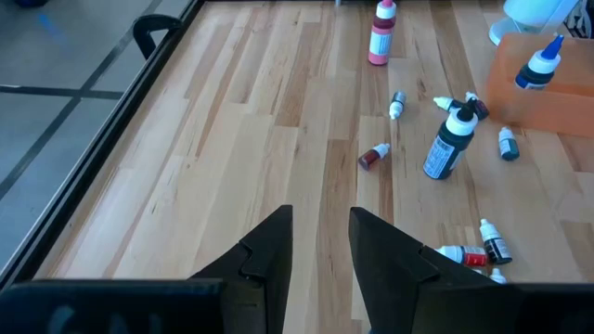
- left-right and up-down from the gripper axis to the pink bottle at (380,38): Right by 11.7 cm, up by 8.9 cm
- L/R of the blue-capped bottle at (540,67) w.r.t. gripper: Right
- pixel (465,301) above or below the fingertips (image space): Below
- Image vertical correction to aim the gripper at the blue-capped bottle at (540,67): Up
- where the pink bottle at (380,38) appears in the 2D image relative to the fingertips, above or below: Above
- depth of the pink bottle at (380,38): 46.9 cm
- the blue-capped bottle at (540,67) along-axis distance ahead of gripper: 27.1 cm
